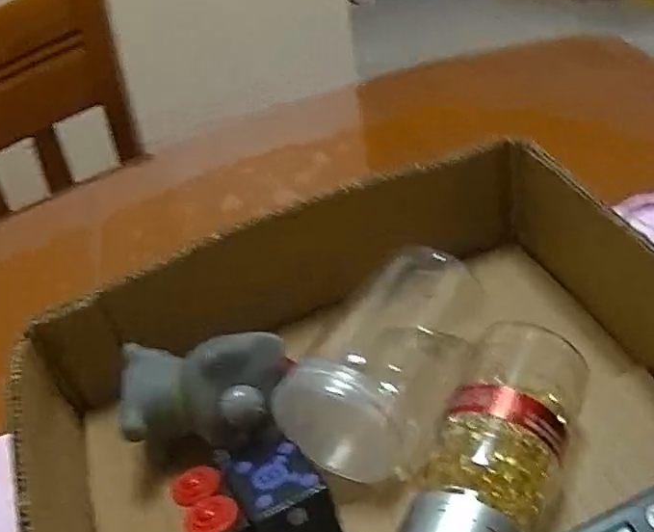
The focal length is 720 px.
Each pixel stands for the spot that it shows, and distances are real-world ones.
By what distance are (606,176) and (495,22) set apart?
259.3 centimetres

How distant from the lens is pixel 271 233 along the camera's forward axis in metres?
0.324

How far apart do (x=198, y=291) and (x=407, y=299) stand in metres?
0.102

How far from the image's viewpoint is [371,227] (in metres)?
0.339

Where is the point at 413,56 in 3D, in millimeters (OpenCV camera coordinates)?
(285, -781, 2572)

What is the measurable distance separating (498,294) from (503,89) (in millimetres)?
265

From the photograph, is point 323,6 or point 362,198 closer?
point 362,198

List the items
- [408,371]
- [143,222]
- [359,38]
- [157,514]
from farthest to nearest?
[359,38] → [143,222] → [157,514] → [408,371]

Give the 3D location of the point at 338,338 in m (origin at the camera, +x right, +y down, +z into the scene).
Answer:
(0.004, 0.026, 0.262)

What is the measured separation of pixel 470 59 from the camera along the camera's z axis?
0.605 m

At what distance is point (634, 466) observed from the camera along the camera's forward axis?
243 mm

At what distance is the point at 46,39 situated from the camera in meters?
0.701

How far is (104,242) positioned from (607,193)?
32.6cm

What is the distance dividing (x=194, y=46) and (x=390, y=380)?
1905mm

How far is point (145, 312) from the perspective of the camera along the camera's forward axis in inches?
12.57

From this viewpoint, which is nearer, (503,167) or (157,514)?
(157,514)

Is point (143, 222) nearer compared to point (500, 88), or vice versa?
point (143, 222)

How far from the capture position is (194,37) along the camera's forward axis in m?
1.965

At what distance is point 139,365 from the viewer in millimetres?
283

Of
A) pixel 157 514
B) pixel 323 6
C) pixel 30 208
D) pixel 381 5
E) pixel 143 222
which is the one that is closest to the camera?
pixel 157 514

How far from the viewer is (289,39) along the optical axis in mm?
2064

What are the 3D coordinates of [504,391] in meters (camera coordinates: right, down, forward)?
(0.057, 0.040, 0.225)

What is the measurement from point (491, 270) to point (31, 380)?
223 mm
